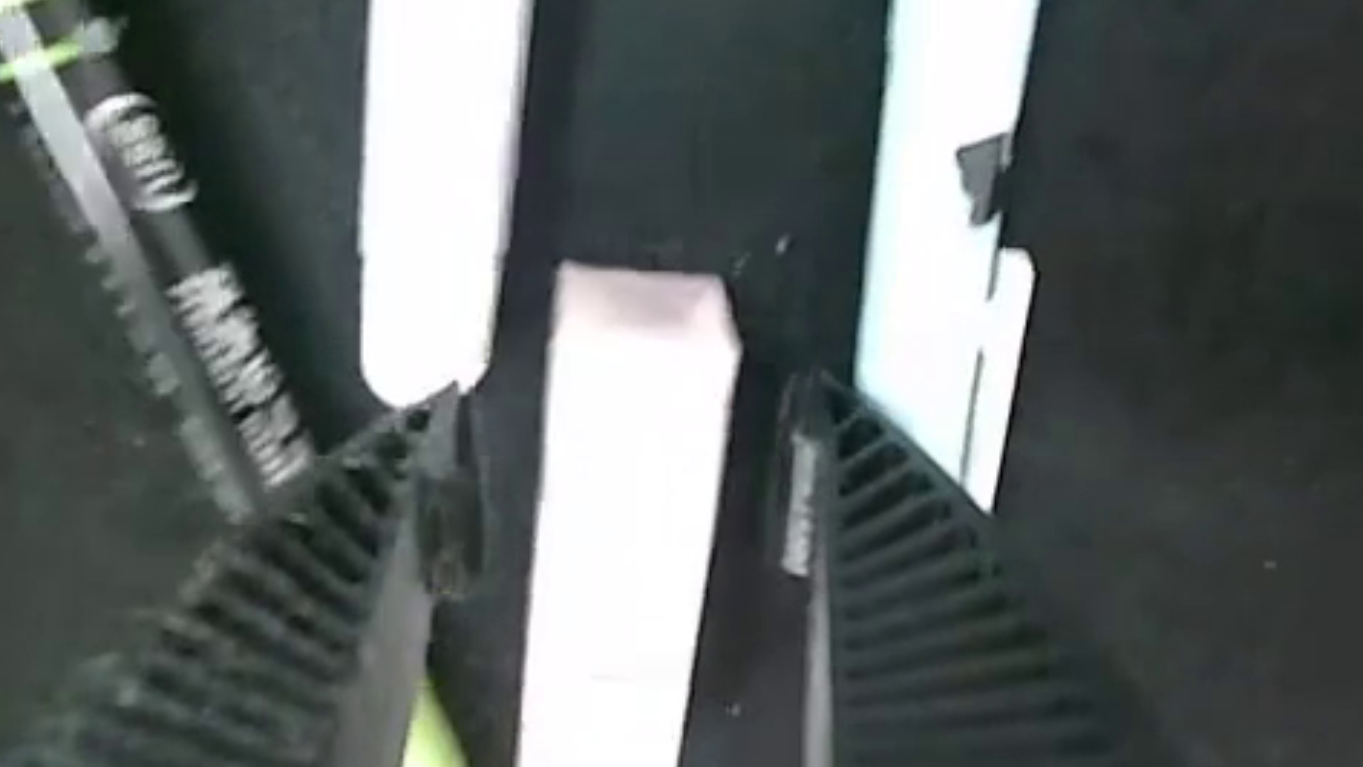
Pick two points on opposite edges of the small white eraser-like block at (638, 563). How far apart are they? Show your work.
Physical size ≈ 1.7 cm
Opposite edges: (533, 554), (708, 569)
Size in pixels = √((708 - 533)² + (569 - 554)²) = 176 px
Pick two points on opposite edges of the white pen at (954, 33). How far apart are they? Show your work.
Physical size ≈ 1.2 cm
Opposite edges: (888, 26), (1029, 41)
Size in pixels = √((1029 - 888)² + (41 - 26)²) = 142 px
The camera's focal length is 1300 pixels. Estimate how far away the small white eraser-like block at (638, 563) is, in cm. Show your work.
Depth = focal length × physical size / size in pixels = 1300 × 1.7 / 176 = 12.6 cm
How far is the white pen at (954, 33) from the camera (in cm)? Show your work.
Depth = focal length × physical size / size in pixels = 1300 × 1.2 / 142 = 11.0 cm
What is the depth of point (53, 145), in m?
0.117
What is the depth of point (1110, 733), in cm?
8.6
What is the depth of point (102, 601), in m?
0.153
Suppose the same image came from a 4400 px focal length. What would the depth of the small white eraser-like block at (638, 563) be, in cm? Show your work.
Depth = focal length × physical size / size in pixels = 4400 × 1.7 / 176 = 42.5 cm
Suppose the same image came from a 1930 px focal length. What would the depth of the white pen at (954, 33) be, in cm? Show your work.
Depth = focal length × physical size / size in pixels = 1930 × 1.2 / 142 = 16.3 cm
